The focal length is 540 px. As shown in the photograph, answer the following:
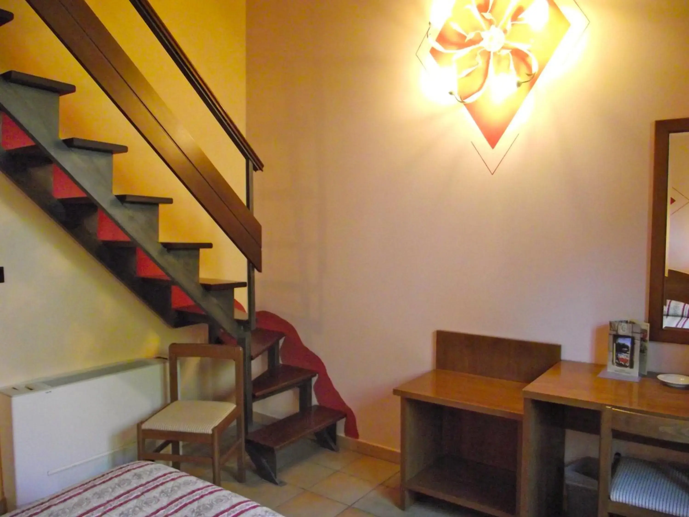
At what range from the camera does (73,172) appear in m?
2.26

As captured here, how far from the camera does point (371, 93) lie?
3.25 metres

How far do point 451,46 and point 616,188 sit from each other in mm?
1129

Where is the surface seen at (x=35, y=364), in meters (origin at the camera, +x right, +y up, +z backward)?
(-1.59, -0.55, -2.77)

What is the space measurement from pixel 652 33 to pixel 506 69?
64cm

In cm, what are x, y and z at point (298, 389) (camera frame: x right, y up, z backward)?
(-31, -89, -364)

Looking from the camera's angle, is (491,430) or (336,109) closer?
(491,430)

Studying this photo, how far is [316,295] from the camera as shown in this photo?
3.59m

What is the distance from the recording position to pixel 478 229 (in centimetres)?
289

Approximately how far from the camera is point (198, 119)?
3.61 m

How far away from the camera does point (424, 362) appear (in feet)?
10.2

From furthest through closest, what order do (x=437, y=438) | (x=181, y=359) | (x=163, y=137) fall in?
(x=181, y=359), (x=437, y=438), (x=163, y=137)

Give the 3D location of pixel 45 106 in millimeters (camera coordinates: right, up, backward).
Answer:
(-1208, 616, -2170)

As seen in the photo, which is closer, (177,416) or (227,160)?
(177,416)

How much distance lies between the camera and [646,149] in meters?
2.41

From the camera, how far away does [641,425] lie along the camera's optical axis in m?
1.89

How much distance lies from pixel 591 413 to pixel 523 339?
46 centimetres

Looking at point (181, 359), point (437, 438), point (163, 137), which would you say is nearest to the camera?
point (163, 137)

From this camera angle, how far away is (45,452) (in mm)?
2557

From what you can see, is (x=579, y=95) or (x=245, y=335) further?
(x=245, y=335)

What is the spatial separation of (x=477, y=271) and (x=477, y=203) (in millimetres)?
367

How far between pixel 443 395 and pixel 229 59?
274cm

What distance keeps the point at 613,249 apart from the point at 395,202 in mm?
1203
